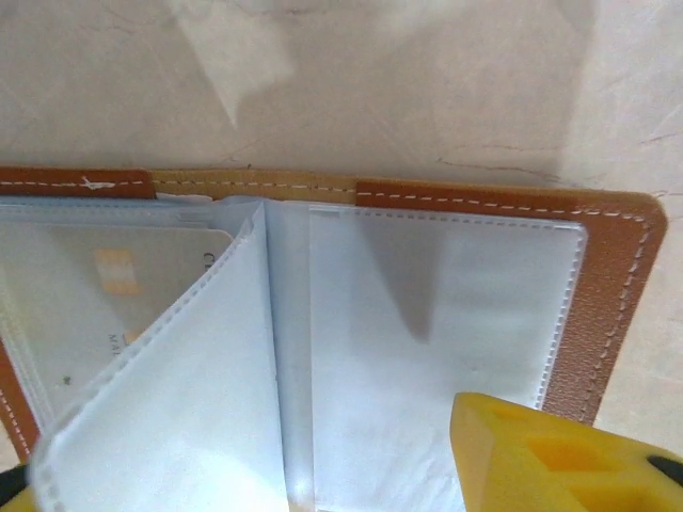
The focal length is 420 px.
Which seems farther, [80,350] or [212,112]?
[80,350]

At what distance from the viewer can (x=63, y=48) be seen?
0.268 feet

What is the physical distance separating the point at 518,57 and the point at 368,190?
0.125 ft

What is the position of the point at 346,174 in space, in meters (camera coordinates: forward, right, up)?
(0.090, 0.002, 0.018)

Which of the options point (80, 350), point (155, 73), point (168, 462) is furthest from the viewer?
point (80, 350)

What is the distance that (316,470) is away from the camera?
0.123 m

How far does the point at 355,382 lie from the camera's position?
0.355 feet

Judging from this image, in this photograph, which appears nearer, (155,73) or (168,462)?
(168,462)

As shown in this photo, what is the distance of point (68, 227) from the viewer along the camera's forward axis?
9.5 cm

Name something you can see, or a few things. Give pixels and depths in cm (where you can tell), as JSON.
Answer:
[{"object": "raised clear pocket leaf", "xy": [160, 405]}, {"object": "pale credit card", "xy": [107, 288], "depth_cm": 10.0}, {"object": "holder", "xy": [608, 320], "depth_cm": 10.1}]

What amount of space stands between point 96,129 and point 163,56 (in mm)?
22

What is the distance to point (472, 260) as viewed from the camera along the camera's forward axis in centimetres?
9.4

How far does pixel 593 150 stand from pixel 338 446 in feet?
0.320

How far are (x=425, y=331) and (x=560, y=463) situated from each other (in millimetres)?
39

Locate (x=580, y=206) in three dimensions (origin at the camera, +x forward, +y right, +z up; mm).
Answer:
(89, 52, 11)

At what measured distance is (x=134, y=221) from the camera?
93 millimetres

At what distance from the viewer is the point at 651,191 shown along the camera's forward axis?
0.089 metres

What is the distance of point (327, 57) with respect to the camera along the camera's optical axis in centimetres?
8.1
